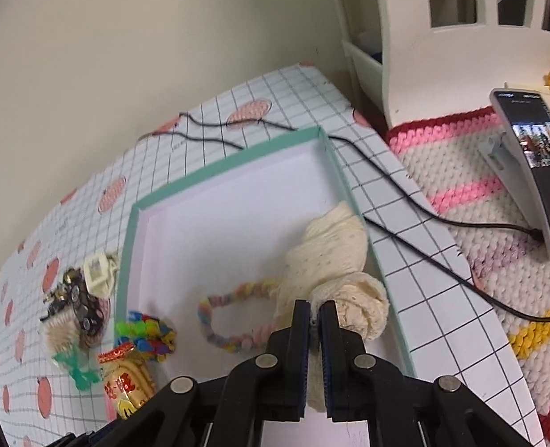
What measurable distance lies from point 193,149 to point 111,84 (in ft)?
0.863

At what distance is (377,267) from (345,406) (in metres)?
0.108

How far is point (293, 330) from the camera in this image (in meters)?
0.095

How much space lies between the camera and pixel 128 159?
17.19 inches

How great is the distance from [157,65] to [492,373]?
1.977 feet

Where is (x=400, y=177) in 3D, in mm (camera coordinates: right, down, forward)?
(111, -43, 222)

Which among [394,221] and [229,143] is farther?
[229,143]

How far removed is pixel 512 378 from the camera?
0.347 ft

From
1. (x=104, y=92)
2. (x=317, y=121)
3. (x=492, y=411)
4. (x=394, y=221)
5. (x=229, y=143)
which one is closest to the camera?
(x=492, y=411)

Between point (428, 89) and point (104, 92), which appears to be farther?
point (104, 92)

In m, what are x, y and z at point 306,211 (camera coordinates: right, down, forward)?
(0.027, -0.010, 0.231)

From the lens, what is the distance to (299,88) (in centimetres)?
36.3

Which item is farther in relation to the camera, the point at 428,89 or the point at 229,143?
the point at 229,143

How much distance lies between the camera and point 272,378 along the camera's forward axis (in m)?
0.072

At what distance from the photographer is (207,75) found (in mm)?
448

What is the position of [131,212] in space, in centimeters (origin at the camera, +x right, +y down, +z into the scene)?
(-16.4, -1.4, 28.1)

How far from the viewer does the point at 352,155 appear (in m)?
0.255

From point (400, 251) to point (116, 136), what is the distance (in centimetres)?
56.4

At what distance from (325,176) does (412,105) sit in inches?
4.78

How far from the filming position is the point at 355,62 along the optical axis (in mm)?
424

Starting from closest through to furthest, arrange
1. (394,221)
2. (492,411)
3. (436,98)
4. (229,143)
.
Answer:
(492,411)
(394,221)
(436,98)
(229,143)

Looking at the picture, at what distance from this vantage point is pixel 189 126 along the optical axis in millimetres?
407

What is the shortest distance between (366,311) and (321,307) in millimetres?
24
